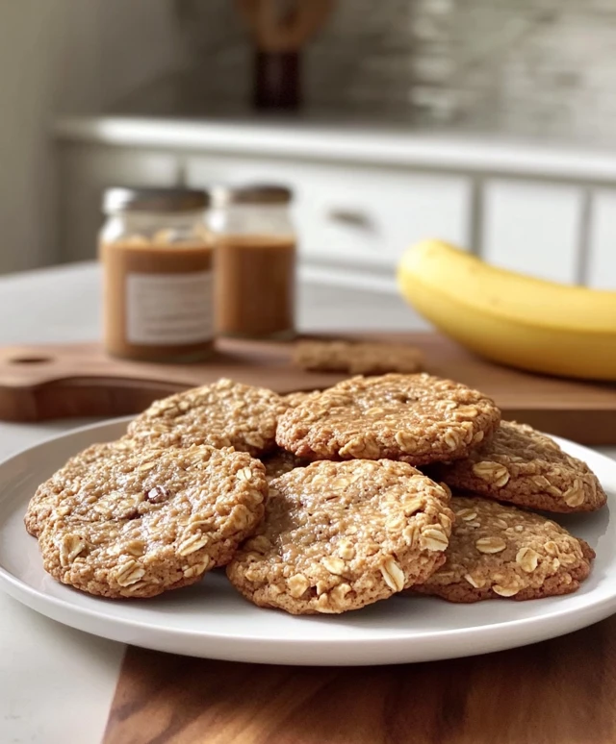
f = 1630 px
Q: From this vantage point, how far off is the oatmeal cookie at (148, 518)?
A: Approximately 0.629 m.
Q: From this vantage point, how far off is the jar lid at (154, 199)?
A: Approximately 0.900 m.
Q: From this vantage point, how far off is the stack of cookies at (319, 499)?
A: Approximately 0.627 m.
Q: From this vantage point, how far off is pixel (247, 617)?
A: Approximately 0.604 m.
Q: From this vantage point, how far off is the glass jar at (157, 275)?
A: Approximately 0.899 m.
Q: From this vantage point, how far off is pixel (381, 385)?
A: Approximately 0.712 m.
